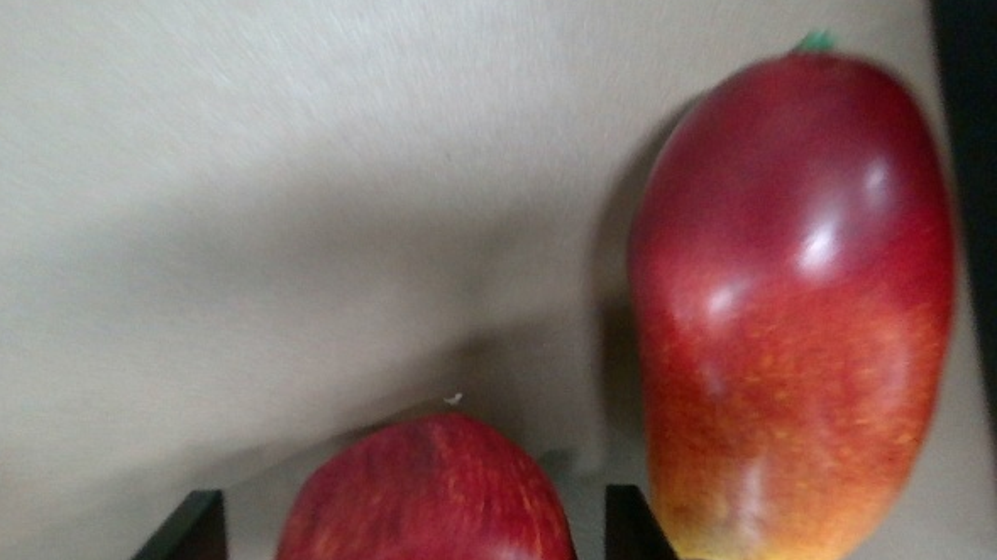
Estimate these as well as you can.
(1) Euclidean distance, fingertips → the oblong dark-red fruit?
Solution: Roughly 9.8 cm.
